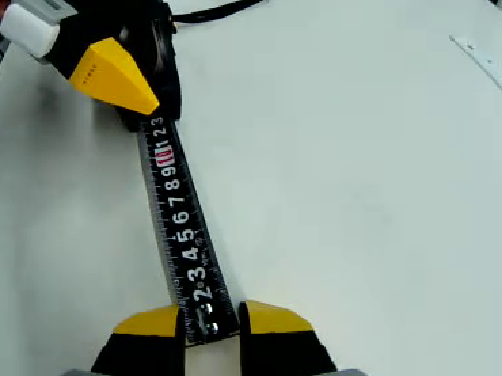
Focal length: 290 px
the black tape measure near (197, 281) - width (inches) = 0.9
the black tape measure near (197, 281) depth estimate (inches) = 4.6
